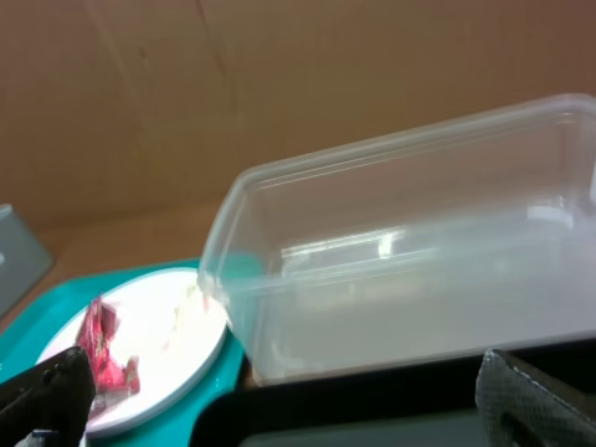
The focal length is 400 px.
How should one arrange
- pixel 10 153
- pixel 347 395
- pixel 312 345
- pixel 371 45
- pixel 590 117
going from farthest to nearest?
pixel 10 153 > pixel 371 45 > pixel 590 117 > pixel 312 345 > pixel 347 395

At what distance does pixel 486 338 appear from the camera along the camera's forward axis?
27.8 centimetres

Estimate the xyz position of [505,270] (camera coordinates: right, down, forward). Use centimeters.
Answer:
(12.2, 2.7, 24.0)

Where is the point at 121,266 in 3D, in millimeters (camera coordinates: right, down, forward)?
(-241, 58, 539)

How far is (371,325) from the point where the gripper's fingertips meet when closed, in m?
0.182

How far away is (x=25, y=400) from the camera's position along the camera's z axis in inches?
2.74

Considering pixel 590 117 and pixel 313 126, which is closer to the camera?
pixel 590 117

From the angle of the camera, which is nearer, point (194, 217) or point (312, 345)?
point (312, 345)

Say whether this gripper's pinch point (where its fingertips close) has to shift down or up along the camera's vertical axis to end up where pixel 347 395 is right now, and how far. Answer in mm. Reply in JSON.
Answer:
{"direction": "down", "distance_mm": 72}

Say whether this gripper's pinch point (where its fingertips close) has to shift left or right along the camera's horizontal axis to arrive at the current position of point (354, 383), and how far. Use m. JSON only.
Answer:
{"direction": "right", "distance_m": 0.038}

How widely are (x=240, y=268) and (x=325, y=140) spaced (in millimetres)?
317

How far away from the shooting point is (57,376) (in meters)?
0.080

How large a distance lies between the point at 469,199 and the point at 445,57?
223 millimetres

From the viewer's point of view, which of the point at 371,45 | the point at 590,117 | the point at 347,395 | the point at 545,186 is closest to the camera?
the point at 347,395

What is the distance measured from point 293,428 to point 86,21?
55.7 cm

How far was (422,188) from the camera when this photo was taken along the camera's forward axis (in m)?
0.405

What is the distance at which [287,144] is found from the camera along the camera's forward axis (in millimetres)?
603

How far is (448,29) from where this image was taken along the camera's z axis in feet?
1.667

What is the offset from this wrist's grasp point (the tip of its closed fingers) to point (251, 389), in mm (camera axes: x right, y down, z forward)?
(-26, 71, 160)

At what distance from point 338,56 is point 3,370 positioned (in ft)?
1.750

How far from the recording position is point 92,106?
589 mm

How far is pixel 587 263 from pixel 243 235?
0.820ft

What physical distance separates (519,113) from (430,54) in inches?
8.08

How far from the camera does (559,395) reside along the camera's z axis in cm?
7.1

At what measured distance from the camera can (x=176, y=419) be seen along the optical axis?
0.298m

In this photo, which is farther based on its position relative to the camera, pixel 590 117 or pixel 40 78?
pixel 40 78

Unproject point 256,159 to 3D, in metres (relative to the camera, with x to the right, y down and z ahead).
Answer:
(-0.064, -0.098, 0.618)
